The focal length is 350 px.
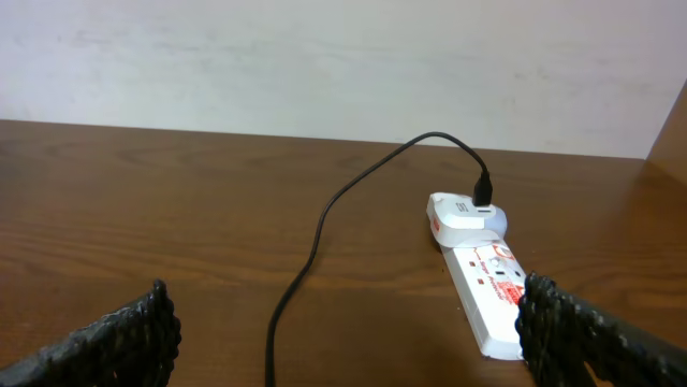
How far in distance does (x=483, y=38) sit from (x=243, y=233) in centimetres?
45.8

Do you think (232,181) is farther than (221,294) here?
Yes

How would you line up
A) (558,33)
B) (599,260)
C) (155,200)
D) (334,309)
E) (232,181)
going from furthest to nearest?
(558,33)
(232,181)
(155,200)
(599,260)
(334,309)

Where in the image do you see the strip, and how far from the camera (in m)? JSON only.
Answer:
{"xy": [488, 281], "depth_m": 0.301}

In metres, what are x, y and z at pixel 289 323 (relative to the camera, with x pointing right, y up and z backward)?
(-0.042, -0.107, -0.284)

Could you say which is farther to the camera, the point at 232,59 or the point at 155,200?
the point at 232,59

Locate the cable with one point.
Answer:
(320,230)

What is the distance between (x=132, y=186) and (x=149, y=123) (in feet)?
0.679

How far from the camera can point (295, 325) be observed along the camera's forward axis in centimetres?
28.2

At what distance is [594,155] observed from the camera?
626mm

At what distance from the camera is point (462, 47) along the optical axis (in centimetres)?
54.1

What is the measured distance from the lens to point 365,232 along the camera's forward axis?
0.392 meters

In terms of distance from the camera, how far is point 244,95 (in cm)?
58.3

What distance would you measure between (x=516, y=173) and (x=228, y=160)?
44.3cm

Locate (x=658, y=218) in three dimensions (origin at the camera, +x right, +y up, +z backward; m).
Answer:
(0.417, -0.035, -0.452)

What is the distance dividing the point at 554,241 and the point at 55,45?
767 mm

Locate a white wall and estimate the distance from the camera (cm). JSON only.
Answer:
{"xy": [323, 65], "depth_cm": 55.7}

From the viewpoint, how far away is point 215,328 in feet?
0.901

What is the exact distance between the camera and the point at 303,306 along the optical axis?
29.8 centimetres

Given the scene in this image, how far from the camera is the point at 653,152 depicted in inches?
24.16
